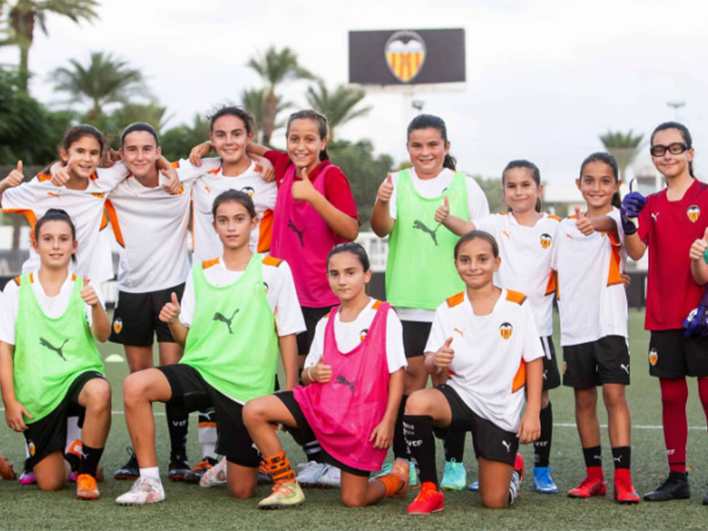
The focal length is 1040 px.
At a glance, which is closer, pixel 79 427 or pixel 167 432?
pixel 79 427

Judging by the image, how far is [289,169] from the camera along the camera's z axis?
5446 millimetres

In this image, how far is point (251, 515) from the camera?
440 centimetres

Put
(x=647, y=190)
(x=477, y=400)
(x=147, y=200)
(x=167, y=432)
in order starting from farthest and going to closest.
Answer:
(x=647, y=190), (x=167, y=432), (x=147, y=200), (x=477, y=400)

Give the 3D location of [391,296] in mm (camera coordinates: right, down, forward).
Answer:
(189, 159, 5260)

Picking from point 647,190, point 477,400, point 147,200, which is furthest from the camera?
point 647,190

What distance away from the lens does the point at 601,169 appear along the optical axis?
5.00 meters

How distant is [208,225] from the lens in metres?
5.61

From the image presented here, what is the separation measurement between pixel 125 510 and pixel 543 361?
2.02 metres

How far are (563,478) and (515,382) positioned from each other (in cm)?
94

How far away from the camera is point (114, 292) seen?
20699mm

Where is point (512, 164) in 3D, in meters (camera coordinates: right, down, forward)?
(0.79, -0.51, 5.19)

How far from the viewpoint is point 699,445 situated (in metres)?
6.23

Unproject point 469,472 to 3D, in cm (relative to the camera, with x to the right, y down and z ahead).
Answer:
(61, 110, 556)

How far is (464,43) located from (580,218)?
29.7 meters

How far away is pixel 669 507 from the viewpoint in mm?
4531

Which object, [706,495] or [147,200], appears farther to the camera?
[147,200]

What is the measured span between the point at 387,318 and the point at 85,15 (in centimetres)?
3204

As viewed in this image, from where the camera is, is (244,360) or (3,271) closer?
(244,360)

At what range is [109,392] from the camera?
16.0ft

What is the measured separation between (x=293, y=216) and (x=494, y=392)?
1410 mm

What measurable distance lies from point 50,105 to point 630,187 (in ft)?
112

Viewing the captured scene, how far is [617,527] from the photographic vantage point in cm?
415
